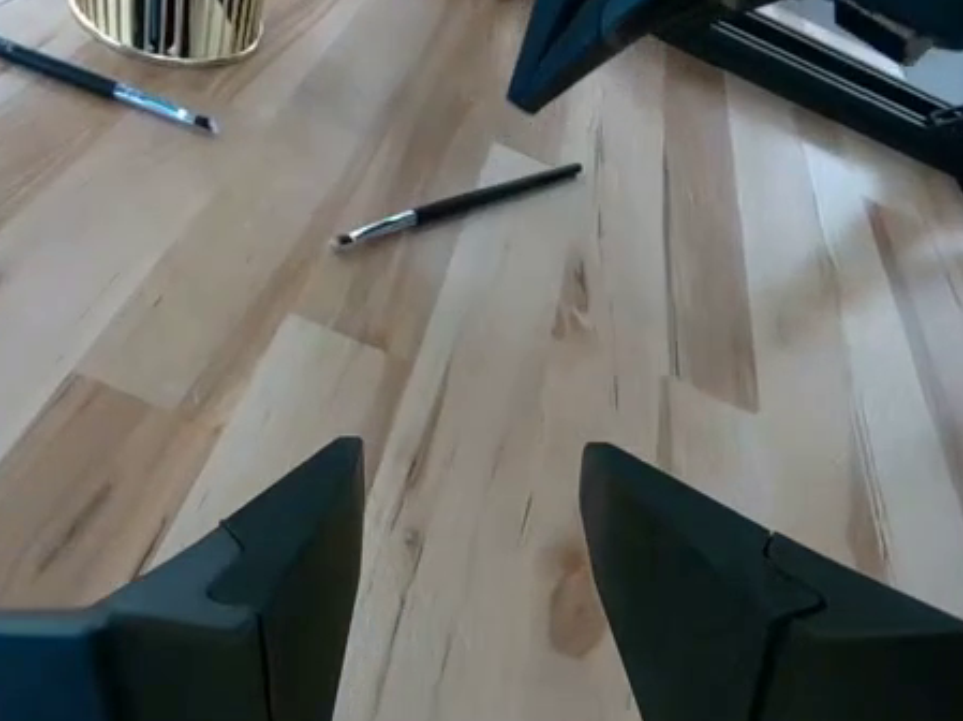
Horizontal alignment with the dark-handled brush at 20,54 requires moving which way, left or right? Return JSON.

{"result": "left"}

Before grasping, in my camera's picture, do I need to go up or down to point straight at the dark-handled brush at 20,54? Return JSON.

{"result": "up"}

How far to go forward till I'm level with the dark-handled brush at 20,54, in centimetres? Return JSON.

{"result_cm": 18.0}

